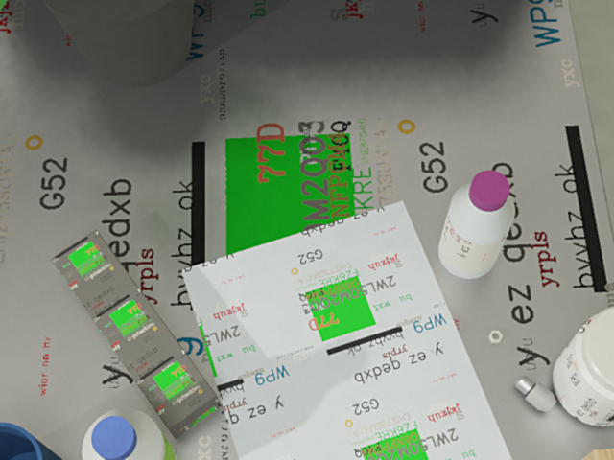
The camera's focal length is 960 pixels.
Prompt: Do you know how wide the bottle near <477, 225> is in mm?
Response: Edge to edge, the bottle near <477, 225> spans 50 mm.

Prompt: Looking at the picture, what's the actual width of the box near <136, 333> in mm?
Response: Edge to edge, the box near <136, 333> spans 46 mm.

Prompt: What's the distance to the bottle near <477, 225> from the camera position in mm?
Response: The bottle near <477, 225> is at a depth of 760 mm.

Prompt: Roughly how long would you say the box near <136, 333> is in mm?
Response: The real-world length of the box near <136, 333> comes to approximately 186 mm.

